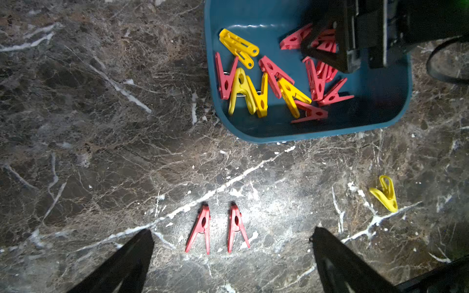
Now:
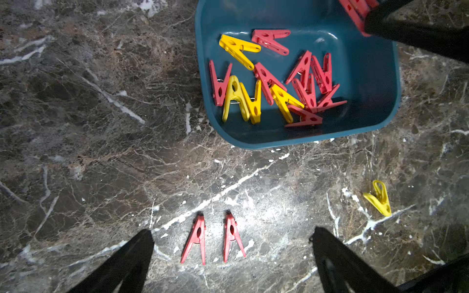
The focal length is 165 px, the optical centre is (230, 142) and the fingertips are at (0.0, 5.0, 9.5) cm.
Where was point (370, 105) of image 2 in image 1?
[379, 101]
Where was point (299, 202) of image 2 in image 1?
[304, 196]
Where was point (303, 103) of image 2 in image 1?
[310, 98]
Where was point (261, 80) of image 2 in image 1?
[268, 73]
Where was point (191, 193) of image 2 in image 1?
[197, 183]
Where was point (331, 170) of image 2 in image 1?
[337, 164]
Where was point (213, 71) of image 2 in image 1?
[219, 64]
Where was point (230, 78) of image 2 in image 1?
[236, 71]
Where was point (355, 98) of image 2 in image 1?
[363, 93]
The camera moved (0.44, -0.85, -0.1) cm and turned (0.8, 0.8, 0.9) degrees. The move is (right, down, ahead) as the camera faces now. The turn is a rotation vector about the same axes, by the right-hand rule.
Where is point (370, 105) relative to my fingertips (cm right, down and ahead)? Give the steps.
Same point in image 1: (379, 101)
Lens distortion: small
With the camera's turn undone = (379, 101) rotated by (-0.8, -0.8, -0.9) degrees = (374, 102)
Disparity in x = 374 - 370 = 4 px, too small to triangulate
Depth by eye: about 22.6 cm
Right of the camera: about 19.3 cm
Down from the camera: about -4.7 cm
Offset = (right, down, depth) - fingertips = (19.3, -4.7, 22.6) - (0.0, 5.0, 9.5) = (19.3, -9.7, 13.1) cm
Between the fingers? no
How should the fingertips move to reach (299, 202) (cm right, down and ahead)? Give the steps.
Same point in image 1: (304, 196)
Lens distortion: small
With the camera's turn undone = (304, 196) rotated by (-0.8, -0.8, -0.9) degrees = (302, 197)
Disparity in y = 197 - 202 = -5 px, too small to triangulate
Depth by eye: about 24.7 cm
Right of the camera: about 10.3 cm
Down from the camera: about 8.5 cm
Offset = (right, down, depth) - fingertips = (10.3, 8.5, 24.7) - (0.0, 5.0, 9.5) = (10.3, 3.5, 15.2) cm
Between the fingers? no
